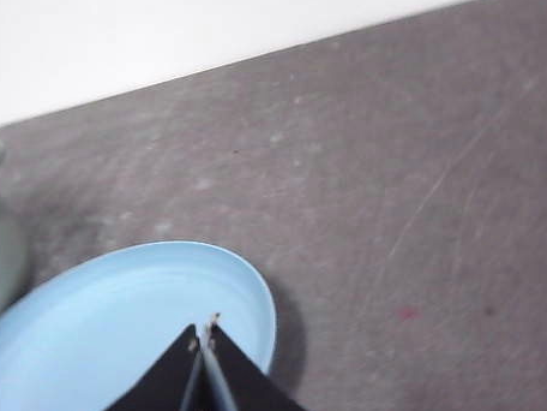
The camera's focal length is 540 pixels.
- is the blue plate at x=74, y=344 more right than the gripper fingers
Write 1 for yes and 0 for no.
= 0
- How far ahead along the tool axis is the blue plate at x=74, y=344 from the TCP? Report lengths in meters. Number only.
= 0.184
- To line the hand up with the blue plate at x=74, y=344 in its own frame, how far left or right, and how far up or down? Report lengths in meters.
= 0.082 left, 0.120 down
